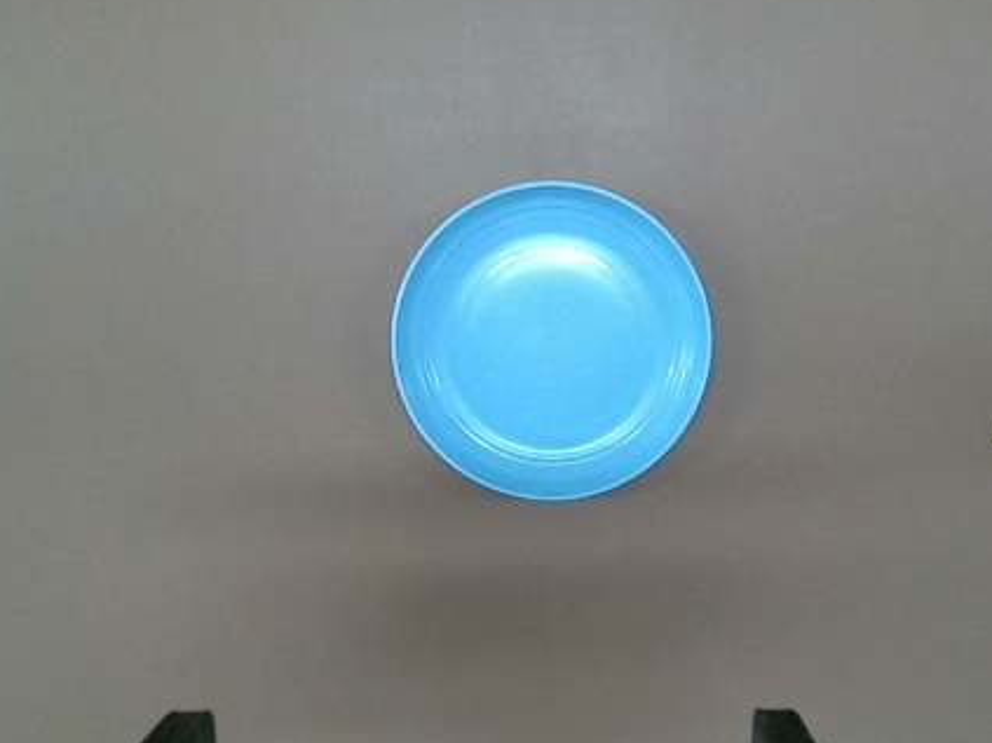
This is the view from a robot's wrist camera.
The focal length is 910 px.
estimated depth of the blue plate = 22.7 in
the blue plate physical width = 7.7 in
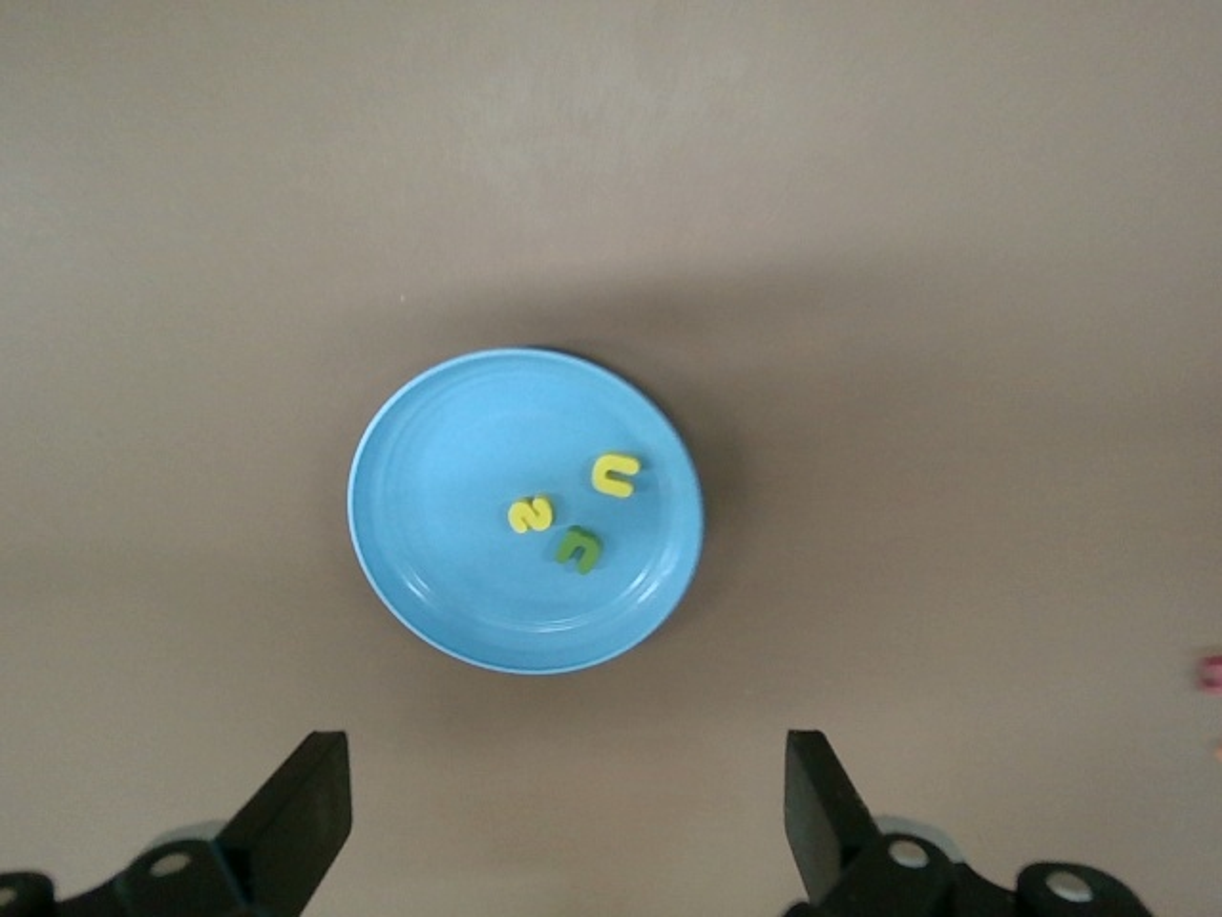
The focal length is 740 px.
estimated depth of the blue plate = 16.3 in
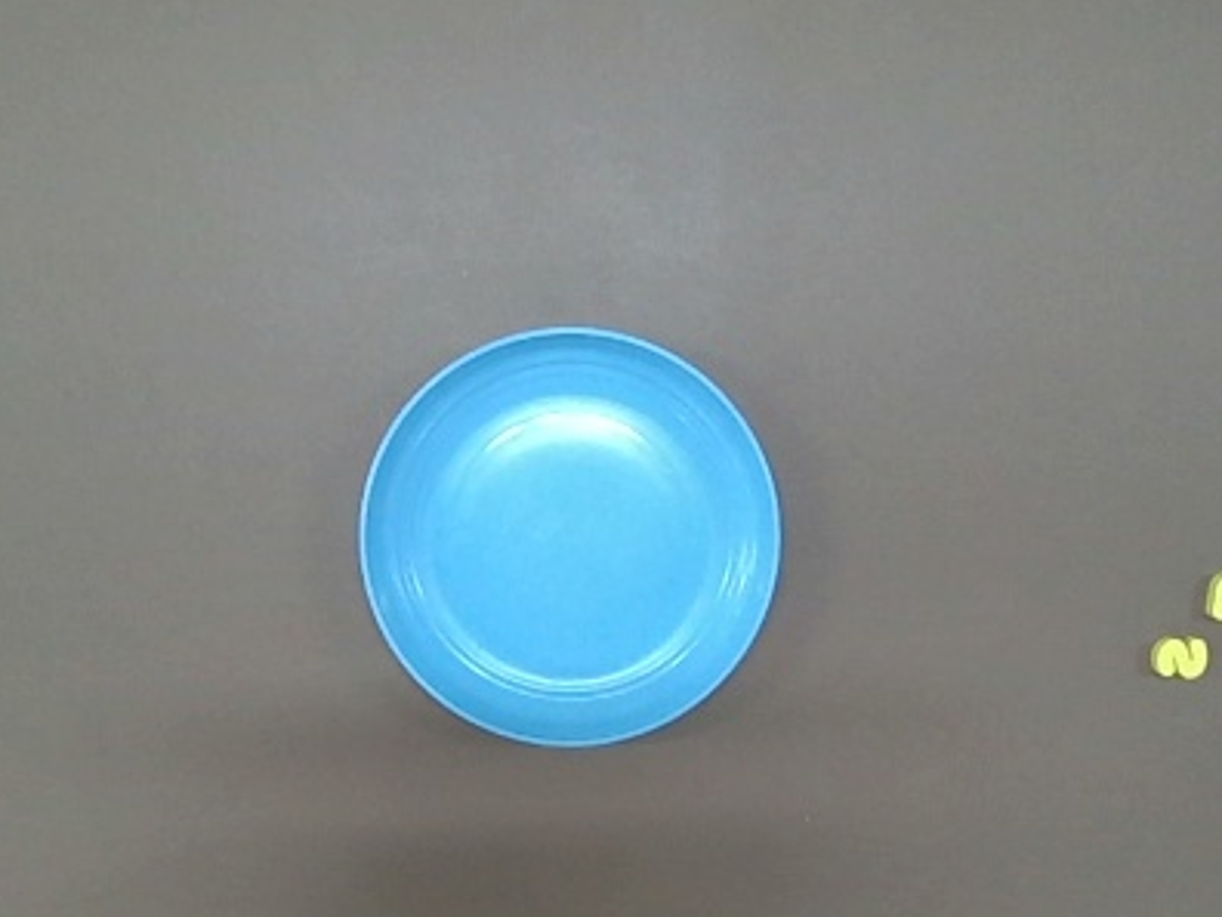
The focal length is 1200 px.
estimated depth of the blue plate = 22.8 in
